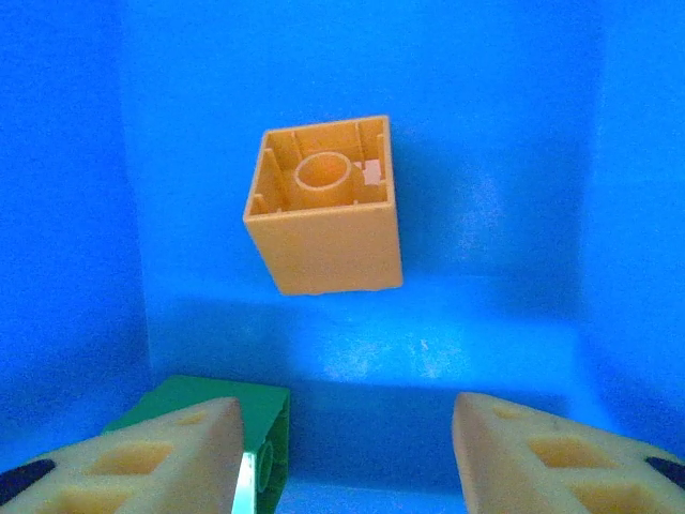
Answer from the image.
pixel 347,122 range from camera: 9 cm
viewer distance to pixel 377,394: 12 cm
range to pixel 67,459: 6 cm
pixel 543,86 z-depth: 10 cm
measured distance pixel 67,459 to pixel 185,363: 6 cm
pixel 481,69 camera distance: 10 cm
